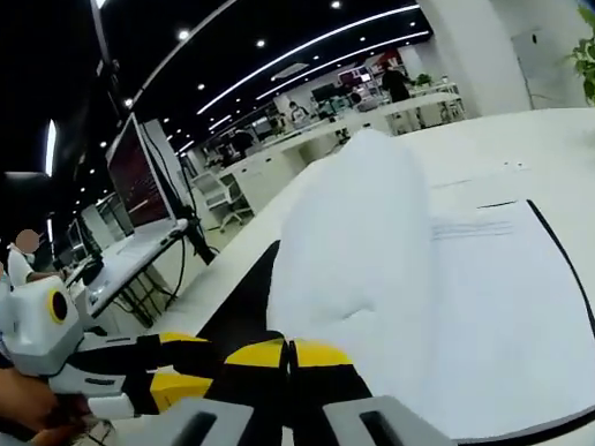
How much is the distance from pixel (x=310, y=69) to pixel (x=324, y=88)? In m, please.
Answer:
0.89
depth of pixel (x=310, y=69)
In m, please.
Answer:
5.34
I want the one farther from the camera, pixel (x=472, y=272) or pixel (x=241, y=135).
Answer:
pixel (x=241, y=135)
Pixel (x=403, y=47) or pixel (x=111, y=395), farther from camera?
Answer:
pixel (x=403, y=47)
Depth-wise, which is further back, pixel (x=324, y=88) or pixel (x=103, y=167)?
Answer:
pixel (x=324, y=88)
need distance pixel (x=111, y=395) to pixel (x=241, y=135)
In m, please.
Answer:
5.00
